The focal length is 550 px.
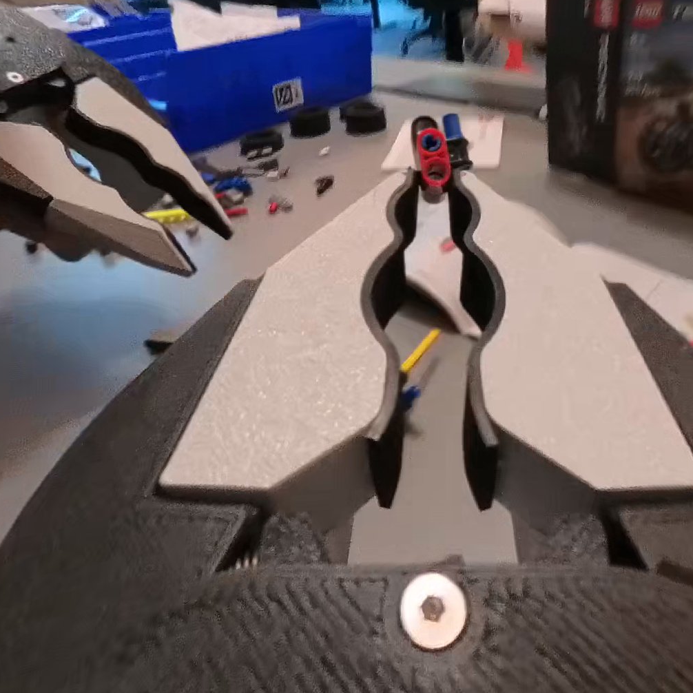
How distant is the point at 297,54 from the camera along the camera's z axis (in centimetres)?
59.8

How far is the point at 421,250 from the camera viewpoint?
308mm

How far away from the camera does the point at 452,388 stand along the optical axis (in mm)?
249

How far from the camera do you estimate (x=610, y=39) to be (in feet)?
1.007

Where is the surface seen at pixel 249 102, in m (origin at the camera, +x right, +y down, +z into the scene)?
(-0.105, -0.271, 0.591)

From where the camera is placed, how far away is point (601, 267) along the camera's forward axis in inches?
11.48

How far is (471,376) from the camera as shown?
7.8 centimetres

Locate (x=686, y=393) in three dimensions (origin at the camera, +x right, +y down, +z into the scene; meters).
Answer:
(0.046, 0.006, 0.072)

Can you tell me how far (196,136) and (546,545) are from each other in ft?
1.947

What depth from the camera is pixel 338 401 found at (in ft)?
0.256

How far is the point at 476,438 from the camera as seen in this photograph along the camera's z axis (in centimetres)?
7.6

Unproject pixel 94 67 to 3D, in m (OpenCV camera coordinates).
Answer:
(-0.127, -0.144, 0.282)

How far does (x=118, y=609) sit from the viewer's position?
0.210 feet
